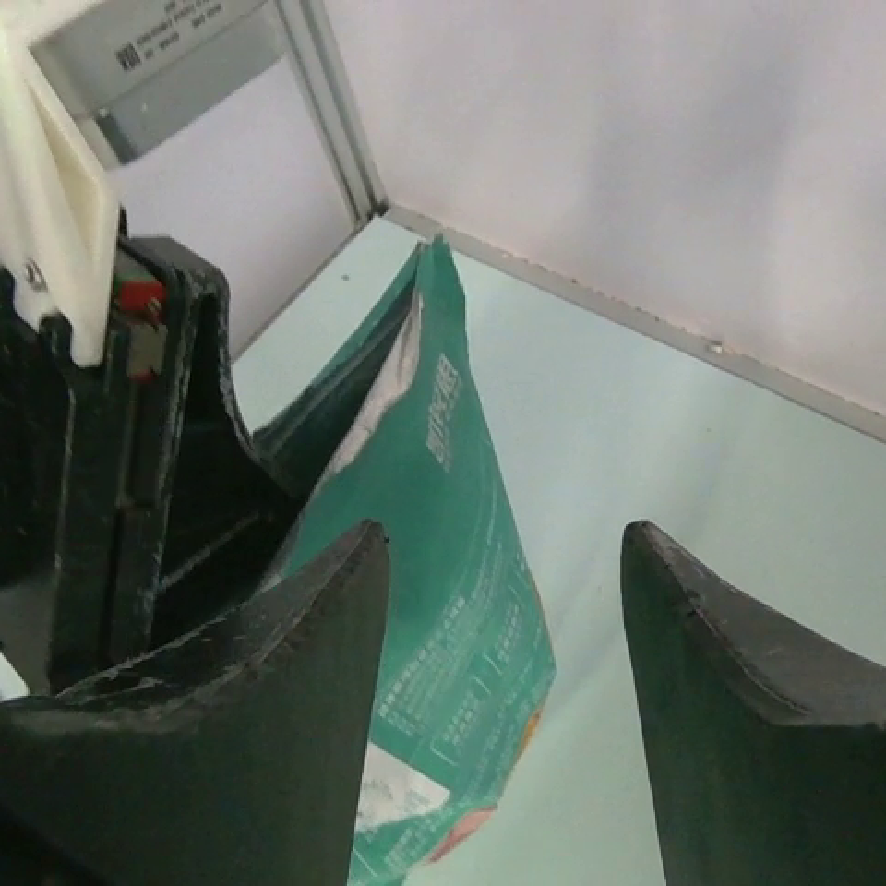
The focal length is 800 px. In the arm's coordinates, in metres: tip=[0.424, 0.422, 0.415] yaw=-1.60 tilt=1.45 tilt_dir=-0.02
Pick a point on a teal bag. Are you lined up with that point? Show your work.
Teal bag: at (375, 442)
Going straight down, the gripper lands at: (596, 820)
Error right in the picture ≈ -0.044 m
Error up in the picture ≈ 0.058 m
Picture right, in the arm's axes = (cos(yaw), sin(yaw)) = (cos(-1.60), sin(-1.60)) = (-0.029, -1.000)
Picture up, in the arm's axes = (-sin(yaw), cos(yaw)) = (1.000, -0.029)
Move = error right × picture right + error up × picture up = -0.044 × (-0.029, -1.000) + 0.058 × (1.000, -0.029) = (0.059, 0.042) m
Goal = tip + move = (0.424, 0.422) + (0.059, 0.042) = (0.483, 0.464) m
Length of the move = √(0.059² + 0.042²) = 0.072 m
Lined up (within 0.02 m)? 0.072 ≥ 0.02, so no
